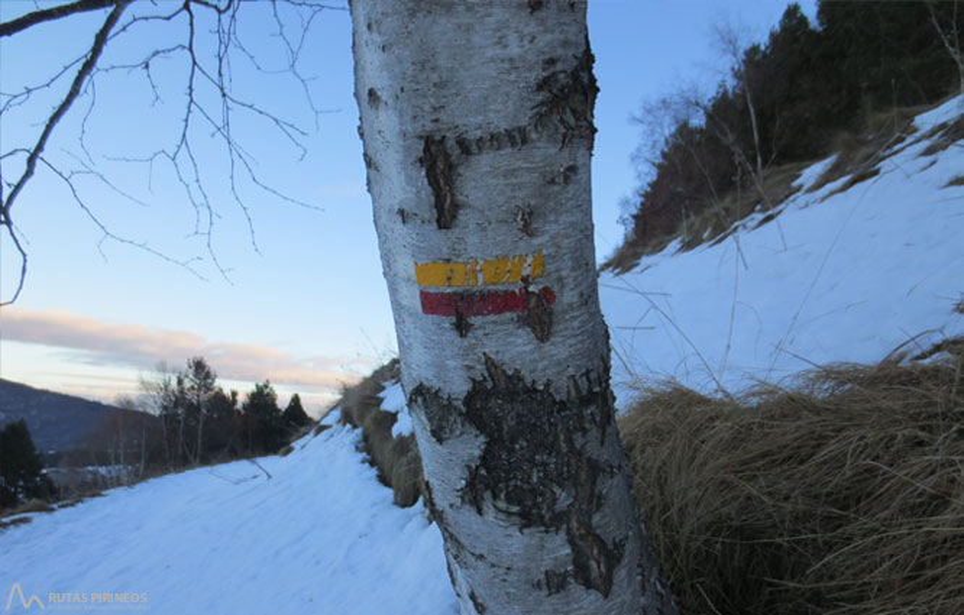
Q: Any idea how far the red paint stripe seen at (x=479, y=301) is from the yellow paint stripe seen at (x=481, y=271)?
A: 23 mm
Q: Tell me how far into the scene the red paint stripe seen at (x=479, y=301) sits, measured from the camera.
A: 459 mm
